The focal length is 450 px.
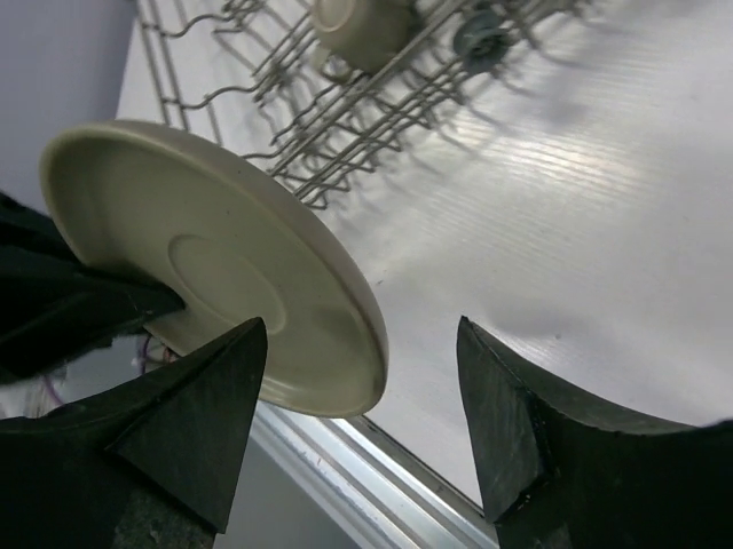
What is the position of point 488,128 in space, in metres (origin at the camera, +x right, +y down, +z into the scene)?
(0.080, -0.102, 0.317)

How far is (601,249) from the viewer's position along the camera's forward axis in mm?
272

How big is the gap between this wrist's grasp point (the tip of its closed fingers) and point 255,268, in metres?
0.043

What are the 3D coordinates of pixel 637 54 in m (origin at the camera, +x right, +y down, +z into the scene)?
(0.154, -0.128, 0.261)

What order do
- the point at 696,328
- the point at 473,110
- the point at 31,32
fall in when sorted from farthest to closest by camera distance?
1. the point at 31,32
2. the point at 473,110
3. the point at 696,328

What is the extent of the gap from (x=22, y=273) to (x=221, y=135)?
0.367 metres

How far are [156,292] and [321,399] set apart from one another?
0.088 metres

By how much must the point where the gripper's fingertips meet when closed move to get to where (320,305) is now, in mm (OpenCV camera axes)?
(-13, -7, 2)

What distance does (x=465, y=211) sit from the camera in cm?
32.7

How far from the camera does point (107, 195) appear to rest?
16.1cm

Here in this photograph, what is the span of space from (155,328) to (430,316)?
196 mm

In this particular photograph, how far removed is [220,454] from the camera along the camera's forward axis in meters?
0.105

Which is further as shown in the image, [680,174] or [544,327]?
[544,327]

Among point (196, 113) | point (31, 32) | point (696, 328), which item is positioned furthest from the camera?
point (31, 32)

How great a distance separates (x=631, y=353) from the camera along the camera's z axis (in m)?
0.262

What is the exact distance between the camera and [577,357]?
280 mm

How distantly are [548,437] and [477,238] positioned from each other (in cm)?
26.4

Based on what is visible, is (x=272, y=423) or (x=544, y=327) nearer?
(x=544, y=327)

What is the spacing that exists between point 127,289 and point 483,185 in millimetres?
233

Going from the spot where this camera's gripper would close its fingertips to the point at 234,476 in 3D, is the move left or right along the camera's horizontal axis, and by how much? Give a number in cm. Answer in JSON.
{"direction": "left", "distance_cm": 3.1}

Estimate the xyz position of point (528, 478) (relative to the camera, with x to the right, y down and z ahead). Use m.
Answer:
(0.026, 0.035, 0.075)

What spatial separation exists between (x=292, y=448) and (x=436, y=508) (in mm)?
158

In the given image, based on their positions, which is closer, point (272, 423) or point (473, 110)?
point (473, 110)

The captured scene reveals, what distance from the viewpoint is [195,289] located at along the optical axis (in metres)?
0.194

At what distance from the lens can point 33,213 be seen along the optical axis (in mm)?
202

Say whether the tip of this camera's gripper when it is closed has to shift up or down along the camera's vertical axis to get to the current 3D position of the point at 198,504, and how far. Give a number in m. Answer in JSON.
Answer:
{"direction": "down", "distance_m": 0.030}

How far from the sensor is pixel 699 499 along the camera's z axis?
4.0 centimetres
